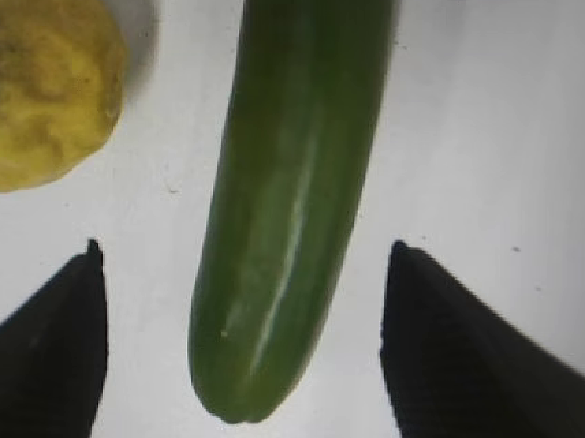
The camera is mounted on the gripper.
**What's the planar correction from the current tool axis to the cucumber at (319, 2)?
A) left 0.021 meters, then up 0.038 meters
B) right 0.021 meters, then down 0.038 meters
C) right 0.021 meters, then up 0.038 meters
D) left 0.021 meters, then down 0.038 meters**
C

**How far forward, along the gripper's axis, is the cucumber at (319, 2) from the tips of the jaws?
A) 0.126 meters
B) 0.072 meters**
B

